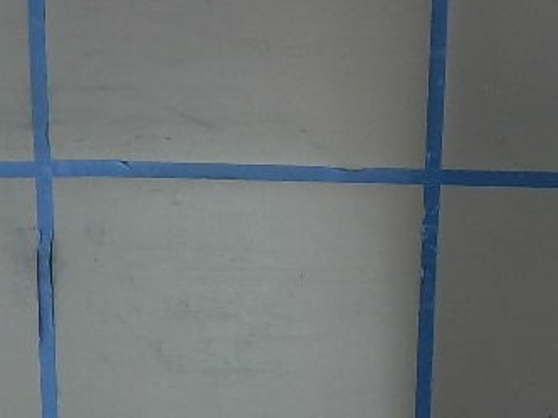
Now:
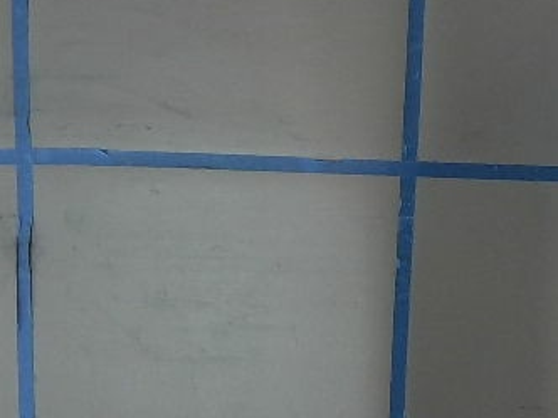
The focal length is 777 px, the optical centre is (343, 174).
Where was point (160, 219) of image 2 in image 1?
[181, 230]
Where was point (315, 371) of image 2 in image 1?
[339, 382]
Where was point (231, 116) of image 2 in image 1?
[251, 126]
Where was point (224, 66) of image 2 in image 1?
[244, 75]
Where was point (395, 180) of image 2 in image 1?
[419, 188]
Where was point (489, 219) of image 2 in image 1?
[516, 227]
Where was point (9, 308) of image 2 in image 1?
[30, 321]
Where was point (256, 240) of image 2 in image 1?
[278, 251]
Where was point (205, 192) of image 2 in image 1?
[227, 202]
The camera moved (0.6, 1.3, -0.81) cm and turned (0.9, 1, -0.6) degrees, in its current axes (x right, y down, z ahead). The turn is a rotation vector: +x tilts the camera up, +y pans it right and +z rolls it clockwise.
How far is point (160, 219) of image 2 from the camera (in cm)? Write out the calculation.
In image 1: (181, 230)
Lens distortion: small
With the camera's turn undone = (181, 230) rotated by (-0.9, -1, 0.6) degrees = (166, 241)
Shift in y = 241 - 219 = 22 px
Pixels from centre = 241 - 174 = 67 px
Depth = (focal length * move down - pixels from centre * move ahead) / shift = (777 * 1.3 - 67 * (-0.81)) / 22 = (1010.1 - (-54.27)) / 22 = 1064.37 / 22 = 48.4 cm
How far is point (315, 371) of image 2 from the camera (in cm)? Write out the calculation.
In image 1: (339, 382)
Lens distortion: small
With the camera's turn undone = (339, 382) rotated by (-0.9, -1, 0.6) degrees = (323, 395)
Shift in y = 395 - 371 = 24 px
Pixels from centre = 395 - 174 = 221 px
Depth = (focal length * move down - pixels from centre * move ahead) / shift = (777 * 1.3 - 221 * (-0.81)) / 24 = (1010.1 - (-179.01)) / 24 = 1189.11 / 24 = 49.5 cm
